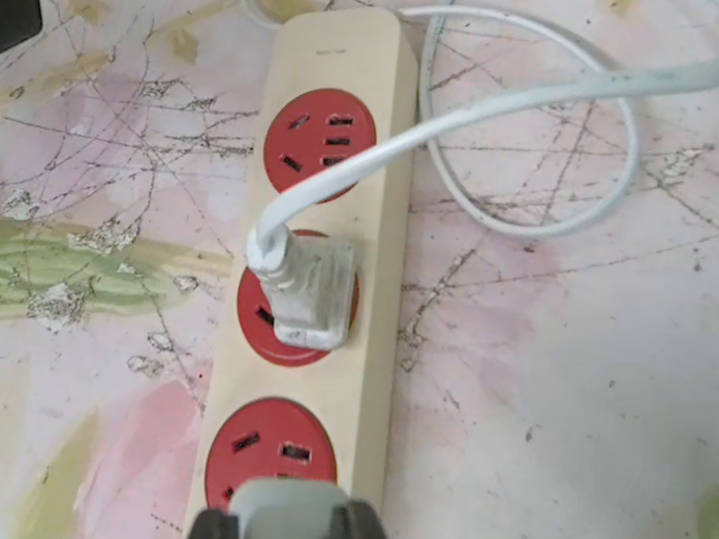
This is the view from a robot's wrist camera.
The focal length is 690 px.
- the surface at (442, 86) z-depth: 0.244 m
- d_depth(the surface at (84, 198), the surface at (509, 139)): 0.044 m
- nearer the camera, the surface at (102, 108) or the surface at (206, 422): the surface at (206, 422)
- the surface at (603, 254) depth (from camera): 0.214 m
